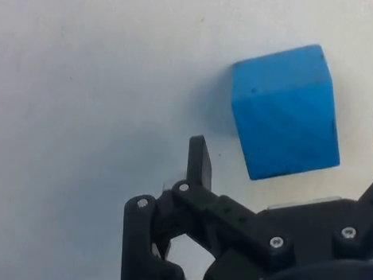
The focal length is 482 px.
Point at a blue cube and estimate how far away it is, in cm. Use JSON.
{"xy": [285, 110], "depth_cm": 23.6}
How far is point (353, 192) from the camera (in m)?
0.328
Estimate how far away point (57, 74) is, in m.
0.286
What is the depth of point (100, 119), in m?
0.303
